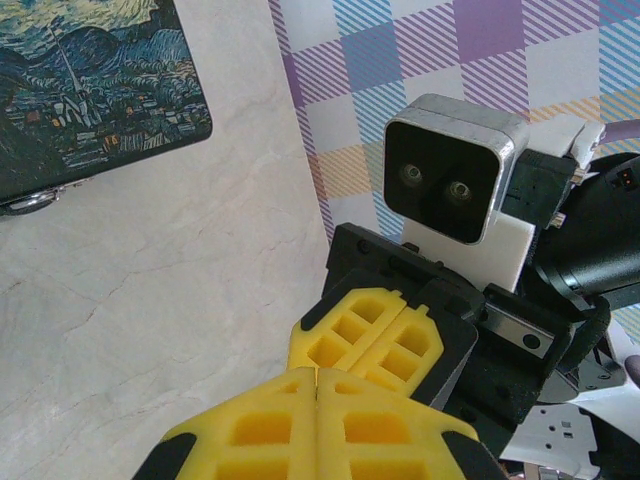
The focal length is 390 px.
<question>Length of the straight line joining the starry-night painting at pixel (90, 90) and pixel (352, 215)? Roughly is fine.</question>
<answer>Approximately 584 mm.</answer>
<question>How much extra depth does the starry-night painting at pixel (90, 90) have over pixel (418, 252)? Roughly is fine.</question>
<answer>by 31 mm</answer>
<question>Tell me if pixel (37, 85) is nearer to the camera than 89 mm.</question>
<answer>Nope.</answer>
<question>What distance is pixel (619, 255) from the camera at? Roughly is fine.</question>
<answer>173 mm.</answer>
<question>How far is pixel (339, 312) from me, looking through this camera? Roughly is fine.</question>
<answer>Pixel (339, 312) sits about 138 mm away.</answer>
